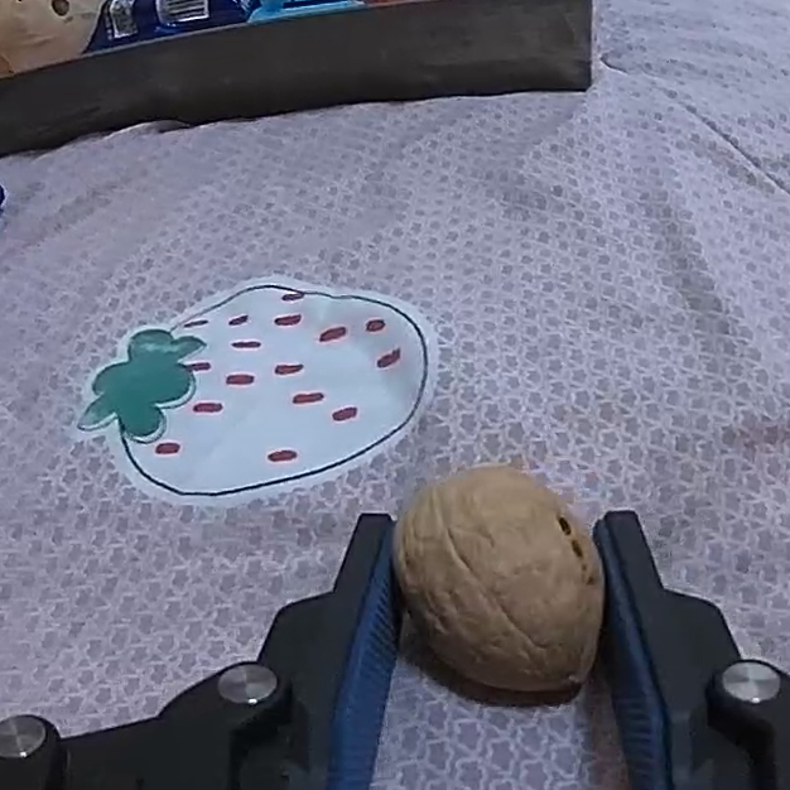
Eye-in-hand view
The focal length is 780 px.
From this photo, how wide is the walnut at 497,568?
About 2.8 cm, judging by the image.

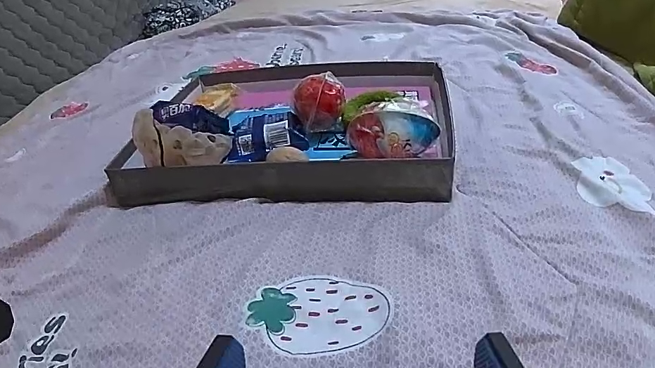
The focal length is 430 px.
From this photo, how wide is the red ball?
About 4.8 cm, judging by the image.

